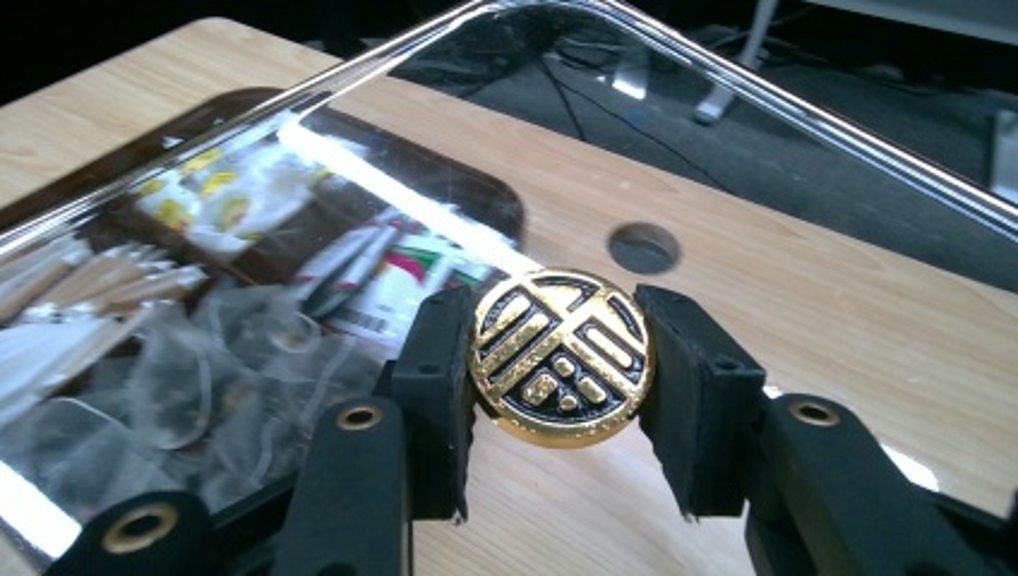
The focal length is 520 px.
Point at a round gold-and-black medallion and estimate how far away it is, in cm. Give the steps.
Position in the image: (560, 337)
Endpoints: (561, 270), (561, 445)
Span in the image = 445 - 270 = 175 px
True span ≈ 3.1 cm
Distance from the camera = focal length × true span / span in the image = 520 × 3.1 / 175 = 9.2 cm
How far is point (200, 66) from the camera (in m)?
0.508
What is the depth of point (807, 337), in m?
0.311
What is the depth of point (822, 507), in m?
0.053
